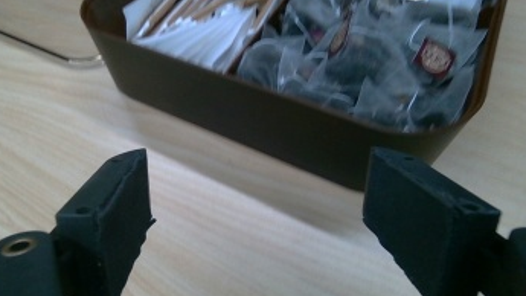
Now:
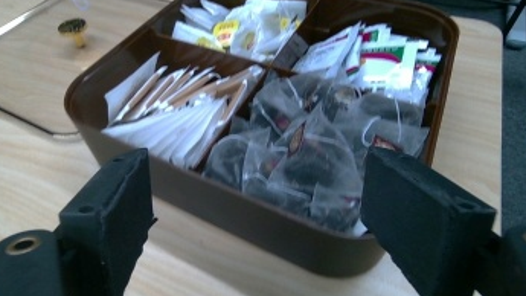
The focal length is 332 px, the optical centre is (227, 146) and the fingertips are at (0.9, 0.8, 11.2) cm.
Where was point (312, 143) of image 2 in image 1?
[357, 40]
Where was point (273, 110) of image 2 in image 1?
[308, 19]
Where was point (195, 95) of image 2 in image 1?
[221, 7]
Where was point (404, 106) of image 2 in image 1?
[456, 10]
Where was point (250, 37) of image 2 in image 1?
out of view
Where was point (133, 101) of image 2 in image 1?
[153, 18]
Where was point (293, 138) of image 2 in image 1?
[335, 38]
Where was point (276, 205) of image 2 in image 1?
[318, 103]
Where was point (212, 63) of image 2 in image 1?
out of view
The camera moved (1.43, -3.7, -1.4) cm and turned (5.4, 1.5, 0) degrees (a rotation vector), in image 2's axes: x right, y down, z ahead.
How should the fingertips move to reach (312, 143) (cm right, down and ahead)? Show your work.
In image 1: (357, 40)
Lens distortion: small
Without the rotation = (357, 40) rotated by (-5.4, -1.5, 0) degrees = (344, 74)
Parallax in y = 74 - 143 = -69 px
Pixels from centre = 74 - 146 = -72 px
Depth = (focal length * move down - pixels from centre * move ahead) / parallax = (332 * (-3.7) - (-72) * (-1.4)) / (-69) = (-1228.4 - 100.8) / (-69) = -1329.2 / (-69) = 19.3 cm
Right of the camera = (x - centre x) * depth / focal length = (312 - 227) * 19.3 / 332 = 4.9 cm
Down from the camera = (y - centre y) * depth / focal length = (143 - 146) * 19.3 / 332 = -0.2 cm
Offset = (right, down, depth) - fingertips = (4.9, -0.2, 19.3) - (0.9, 0.8, 11.2) = (4.0, -1.0, 8.1) cm
Between the fingers? no
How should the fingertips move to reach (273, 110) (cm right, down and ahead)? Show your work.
In image 1: (308, 19)
Lens distortion: small
Without the rotation = (308, 19) rotated by (-5.4, -1.5, 0) degrees = (297, 54)
Parallax in y = 54 - 110 = -56 px
Pixels from centre = 54 - 146 = -92 px
Depth = (focal length * move down - pixels from centre * move ahead) / parallax = (332 * (-3.7) - (-92) * (-1.4)) / (-56) = (-1228.4 - 128.8) / (-56) = -1357.2 / (-56) = 24.2 cm
Right of the camera = (x - centre x) * depth / focal length = (273 - 227) * 24.2 / 332 = 3.4 cm
Down from the camera = (y - centre y) * depth / focal length = (110 - 146) * 24.2 / 332 = -2.6 cm
Offset = (right, down, depth) - fingertips = (3.4, -2.6, 24.2) - (0.9, 0.8, 11.2) = (2.5, -3.4, 13.0) cm
Between the fingers? no
